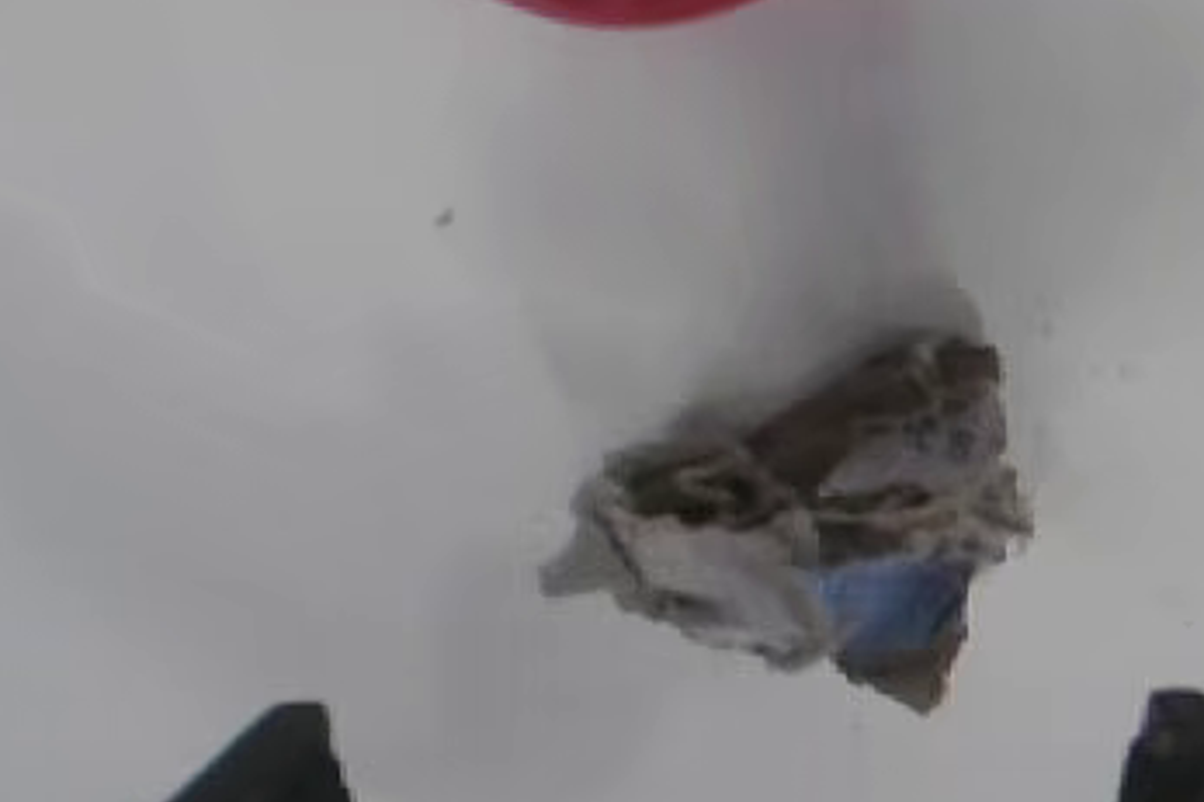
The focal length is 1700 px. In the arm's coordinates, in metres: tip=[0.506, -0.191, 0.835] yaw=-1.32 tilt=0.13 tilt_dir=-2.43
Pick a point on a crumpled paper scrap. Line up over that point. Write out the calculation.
Crumpled paper scrap: at (799, 532)
Spot straight below the gripper: (701, 520)
Gap right in the image ≈ 0.007 m
Gap up in the image ≈ 0.004 m
Image right, in the arm's axes = (cos(yaw), sin(yaw)) = (cos(-1.32), sin(-1.32)) = (0.248, -0.969)
Image up, in the arm's axes = (-sin(yaw), cos(yaw)) = (0.969, 0.248)
Move = gap right × image right + gap up × image up = 0.007 × (0.248, -0.969) + 0.004 × (0.969, 0.248) = (0.006, -0.006) m
Target = tip + move = (0.506, -0.191) + (0.006, -0.006) = (0.512, -0.197) m
Distance to move = √(0.006² + (-0.006)²) = 0.008 m
Lined up to begin with (within 0.02 m)? 0.008 < 0.02, so yes
